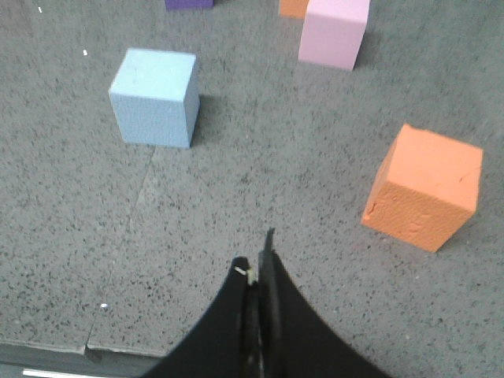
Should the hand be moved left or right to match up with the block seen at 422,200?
right
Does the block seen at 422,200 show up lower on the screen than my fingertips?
no
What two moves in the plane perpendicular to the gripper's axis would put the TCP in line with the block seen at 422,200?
right by 11.0 centimetres and down by 2.9 centimetres
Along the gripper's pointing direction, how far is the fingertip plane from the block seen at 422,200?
about 13.1 centimetres
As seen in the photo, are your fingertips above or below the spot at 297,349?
above
